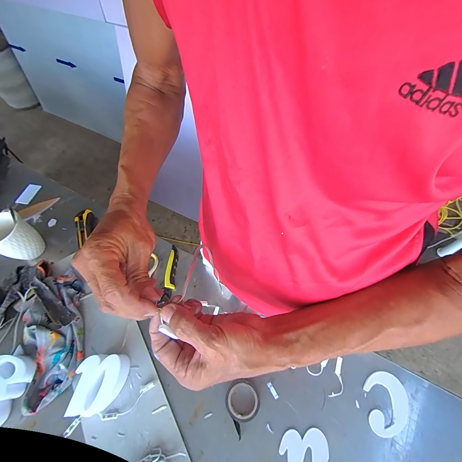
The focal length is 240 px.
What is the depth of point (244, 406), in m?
0.382
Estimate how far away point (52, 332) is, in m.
0.445
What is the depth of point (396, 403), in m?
0.383
